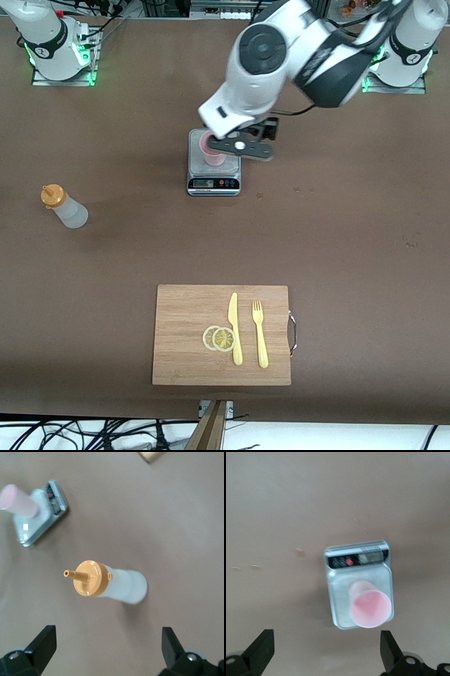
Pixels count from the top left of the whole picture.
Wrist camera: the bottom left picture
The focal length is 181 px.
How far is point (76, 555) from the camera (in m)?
0.496
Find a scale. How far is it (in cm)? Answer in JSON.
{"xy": [42, 517], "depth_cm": 54.5}
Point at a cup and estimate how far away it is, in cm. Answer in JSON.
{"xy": [17, 500], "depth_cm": 49.0}
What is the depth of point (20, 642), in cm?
53.9
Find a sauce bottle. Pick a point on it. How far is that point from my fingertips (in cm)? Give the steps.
Where the fingertips would meet: pixel (110, 630), depth ≈ 16.4 cm
Sauce bottle: pixel (112, 584), depth ≈ 26.4 cm
Forward = object depth - fingertip depth = 26.4 - 16.4 = 10.0 cm
Right of the fingertips ≈ -0.4 cm
Down from the fingertips ≈ -3.1 cm
Total distance = sqrt(forward^2 + right^2 + down^2) = sqrt(10.0^2 + (-0.4)^2 + (-3.1)^2) = 10.5 cm
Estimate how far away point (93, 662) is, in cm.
40.7
